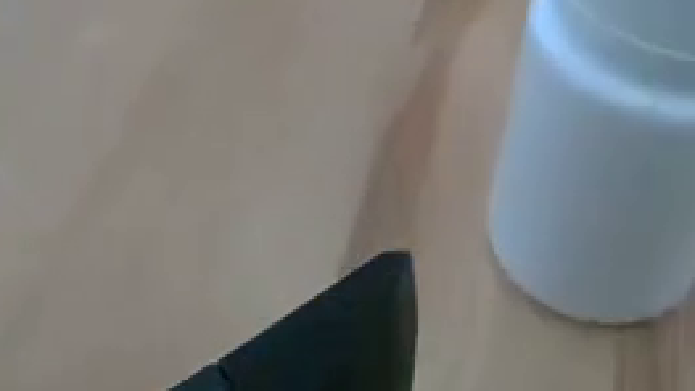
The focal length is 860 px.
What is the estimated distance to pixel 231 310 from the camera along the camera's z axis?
150 millimetres

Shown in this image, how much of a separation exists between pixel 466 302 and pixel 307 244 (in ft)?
0.10

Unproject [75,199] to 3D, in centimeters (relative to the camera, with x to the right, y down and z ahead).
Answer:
(-4.7, 0.0, 16.6)

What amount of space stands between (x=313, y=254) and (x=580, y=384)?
5.2cm

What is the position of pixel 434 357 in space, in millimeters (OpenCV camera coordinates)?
(15, 27, 144)

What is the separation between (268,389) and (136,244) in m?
0.09

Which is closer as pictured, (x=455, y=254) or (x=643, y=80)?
(x=643, y=80)

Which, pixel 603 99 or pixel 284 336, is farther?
pixel 603 99

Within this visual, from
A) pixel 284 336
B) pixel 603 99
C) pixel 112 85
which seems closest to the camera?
pixel 284 336

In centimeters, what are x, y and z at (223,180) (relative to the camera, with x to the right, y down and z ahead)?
(-2.2, -0.3, 16.9)

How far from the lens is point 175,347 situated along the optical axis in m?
0.15

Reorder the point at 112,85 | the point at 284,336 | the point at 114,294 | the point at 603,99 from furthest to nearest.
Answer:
1. the point at 112,85
2. the point at 114,294
3. the point at 603,99
4. the point at 284,336

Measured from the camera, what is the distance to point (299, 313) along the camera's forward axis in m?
0.09

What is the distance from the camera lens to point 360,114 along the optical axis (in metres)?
0.18

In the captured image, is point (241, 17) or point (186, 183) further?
point (241, 17)

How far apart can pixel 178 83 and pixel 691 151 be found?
0.11m

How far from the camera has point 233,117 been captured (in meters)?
0.18

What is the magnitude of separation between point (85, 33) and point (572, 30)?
12.1 centimetres

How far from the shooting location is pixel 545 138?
0.400 feet

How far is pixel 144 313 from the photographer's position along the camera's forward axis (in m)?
0.15

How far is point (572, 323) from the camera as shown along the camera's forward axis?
0.15 m

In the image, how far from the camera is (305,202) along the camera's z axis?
166mm

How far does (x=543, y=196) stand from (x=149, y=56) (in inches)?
3.86
